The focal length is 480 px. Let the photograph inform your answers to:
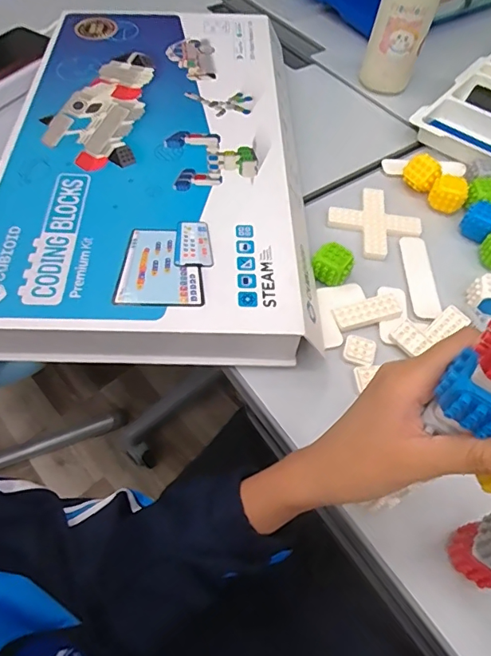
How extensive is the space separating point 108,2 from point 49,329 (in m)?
0.835

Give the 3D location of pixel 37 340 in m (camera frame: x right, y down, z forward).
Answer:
(-0.173, 0.010, 0.388)

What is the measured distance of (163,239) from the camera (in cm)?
43.5

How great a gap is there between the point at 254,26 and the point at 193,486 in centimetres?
63.8

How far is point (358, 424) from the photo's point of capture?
274 millimetres

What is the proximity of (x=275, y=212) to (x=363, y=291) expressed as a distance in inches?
4.75

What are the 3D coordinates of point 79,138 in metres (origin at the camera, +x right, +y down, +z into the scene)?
(-0.180, -0.205, 0.500)

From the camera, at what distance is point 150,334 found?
0.383 meters

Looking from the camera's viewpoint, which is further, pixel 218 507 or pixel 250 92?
pixel 250 92

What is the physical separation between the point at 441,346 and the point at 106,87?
503 millimetres

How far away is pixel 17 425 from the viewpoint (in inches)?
38.50

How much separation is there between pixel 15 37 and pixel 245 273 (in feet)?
1.793

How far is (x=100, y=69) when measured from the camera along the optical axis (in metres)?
0.589

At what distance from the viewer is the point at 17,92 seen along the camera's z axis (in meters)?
0.596

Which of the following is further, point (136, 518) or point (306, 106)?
point (306, 106)

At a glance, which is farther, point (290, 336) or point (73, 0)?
point (73, 0)

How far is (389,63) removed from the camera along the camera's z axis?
66.5 cm

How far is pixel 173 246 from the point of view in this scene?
0.432 meters

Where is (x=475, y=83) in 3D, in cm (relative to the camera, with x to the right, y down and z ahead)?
(31.3, -33.4, 65.9)

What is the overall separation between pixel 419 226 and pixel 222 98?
0.909 feet

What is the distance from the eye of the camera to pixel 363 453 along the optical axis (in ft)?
0.880

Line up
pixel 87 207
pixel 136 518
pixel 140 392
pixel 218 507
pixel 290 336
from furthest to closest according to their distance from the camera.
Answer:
pixel 140 392, pixel 87 207, pixel 290 336, pixel 136 518, pixel 218 507

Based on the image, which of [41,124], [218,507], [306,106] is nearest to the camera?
[218,507]
